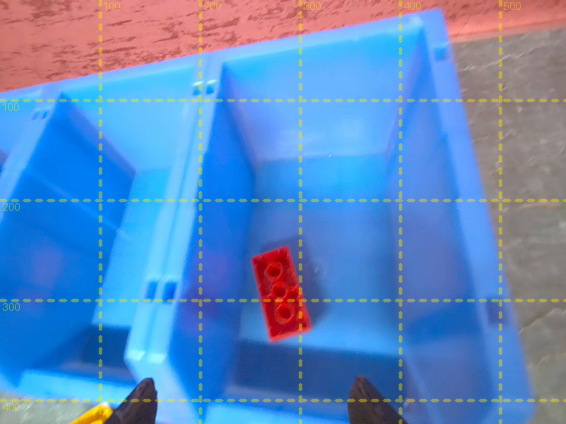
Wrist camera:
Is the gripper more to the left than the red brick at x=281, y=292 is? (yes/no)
Yes

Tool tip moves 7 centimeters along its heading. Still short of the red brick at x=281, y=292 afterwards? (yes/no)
Yes

